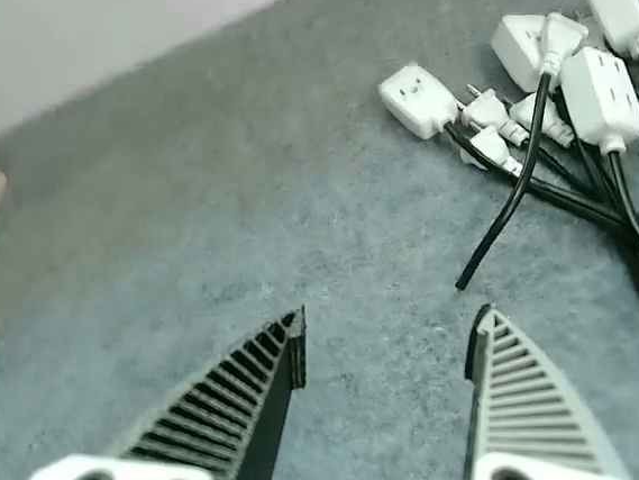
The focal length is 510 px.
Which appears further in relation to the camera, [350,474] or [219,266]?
[219,266]

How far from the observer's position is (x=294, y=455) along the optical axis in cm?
24.6

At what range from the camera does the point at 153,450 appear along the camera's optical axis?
0.08m

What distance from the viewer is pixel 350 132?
0.32 m

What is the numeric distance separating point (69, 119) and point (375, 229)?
319 millimetres

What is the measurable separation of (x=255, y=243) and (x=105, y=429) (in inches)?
5.42

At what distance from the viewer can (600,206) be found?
238 millimetres

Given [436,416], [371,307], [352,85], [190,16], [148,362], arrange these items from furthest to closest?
[190,16] → [352,85] → [148,362] → [371,307] → [436,416]

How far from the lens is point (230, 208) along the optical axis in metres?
0.33

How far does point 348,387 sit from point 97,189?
0.26m

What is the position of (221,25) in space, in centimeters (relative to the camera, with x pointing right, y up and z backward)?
(-8.5, 18.7, -44.9)

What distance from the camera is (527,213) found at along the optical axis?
25.4 centimetres

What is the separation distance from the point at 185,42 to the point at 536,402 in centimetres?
45.8

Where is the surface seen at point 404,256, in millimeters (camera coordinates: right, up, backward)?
(46, -9, -269)

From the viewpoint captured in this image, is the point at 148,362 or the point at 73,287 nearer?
the point at 148,362

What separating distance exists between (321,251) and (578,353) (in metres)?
0.14

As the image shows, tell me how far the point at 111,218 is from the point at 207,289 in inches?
4.44

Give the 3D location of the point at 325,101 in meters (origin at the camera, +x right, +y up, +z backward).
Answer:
(0.004, 0.093, -0.343)

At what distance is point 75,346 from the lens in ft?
1.09

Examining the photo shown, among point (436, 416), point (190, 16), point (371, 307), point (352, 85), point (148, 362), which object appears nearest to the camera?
point (436, 416)

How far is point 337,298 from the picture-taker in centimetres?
27.4

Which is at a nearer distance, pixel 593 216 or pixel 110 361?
pixel 593 216

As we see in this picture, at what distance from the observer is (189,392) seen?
95 mm
